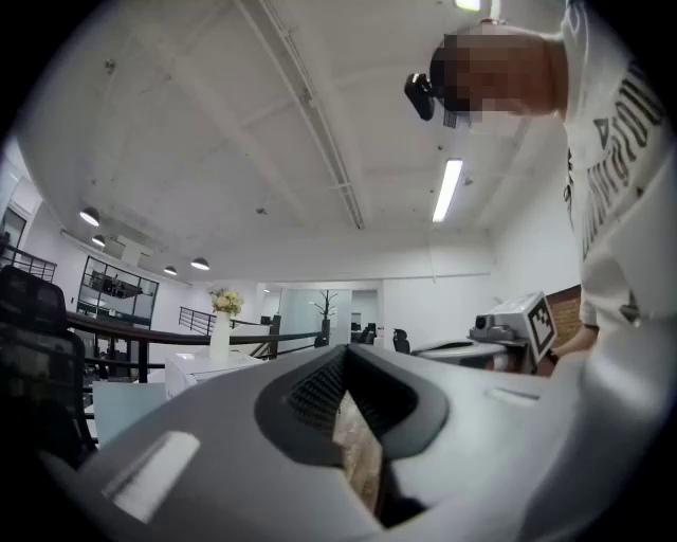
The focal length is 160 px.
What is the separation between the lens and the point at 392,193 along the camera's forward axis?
2.635 meters

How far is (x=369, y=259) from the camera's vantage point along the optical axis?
3371 millimetres

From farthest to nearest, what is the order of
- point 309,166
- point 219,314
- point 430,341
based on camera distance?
point 430,341
point 309,166
point 219,314

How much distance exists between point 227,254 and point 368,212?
14.905 ft

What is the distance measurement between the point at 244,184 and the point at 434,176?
337.6cm

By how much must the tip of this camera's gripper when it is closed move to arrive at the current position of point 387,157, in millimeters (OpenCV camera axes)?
(653, -1662, 1858)

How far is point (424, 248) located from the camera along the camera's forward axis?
123.88 inches

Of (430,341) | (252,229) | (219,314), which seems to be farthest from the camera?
(252,229)

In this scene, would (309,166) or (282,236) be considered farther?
(282,236)

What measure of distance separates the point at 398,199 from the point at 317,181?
4.957ft

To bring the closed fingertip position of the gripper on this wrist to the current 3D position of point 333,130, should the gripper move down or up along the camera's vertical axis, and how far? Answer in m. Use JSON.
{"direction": "up", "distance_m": 1.770}

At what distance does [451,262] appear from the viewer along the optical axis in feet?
9.597

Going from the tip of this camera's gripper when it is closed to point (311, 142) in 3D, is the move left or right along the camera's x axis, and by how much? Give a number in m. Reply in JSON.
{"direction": "left", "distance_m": 0.434}

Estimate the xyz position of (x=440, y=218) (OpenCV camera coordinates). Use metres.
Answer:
(1.586, -0.809, 2.253)

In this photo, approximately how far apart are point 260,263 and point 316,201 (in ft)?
7.562

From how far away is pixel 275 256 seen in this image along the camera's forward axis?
3.999 meters

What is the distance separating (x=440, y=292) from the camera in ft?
9.351

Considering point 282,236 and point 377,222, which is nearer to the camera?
point 377,222

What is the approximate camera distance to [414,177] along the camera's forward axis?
222.5 cm

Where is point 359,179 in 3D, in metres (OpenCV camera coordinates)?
(0.276, -1.416, 2.312)

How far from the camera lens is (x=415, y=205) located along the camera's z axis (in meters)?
2.836

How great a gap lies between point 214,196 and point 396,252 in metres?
4.224

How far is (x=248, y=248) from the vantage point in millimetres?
4361

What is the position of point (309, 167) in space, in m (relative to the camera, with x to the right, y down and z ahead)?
(-0.528, -1.661, 2.328)

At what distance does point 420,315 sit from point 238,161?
4.311 metres

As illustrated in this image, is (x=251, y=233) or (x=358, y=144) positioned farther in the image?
(x=251, y=233)

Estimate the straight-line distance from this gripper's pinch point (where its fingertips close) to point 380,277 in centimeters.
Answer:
319.2
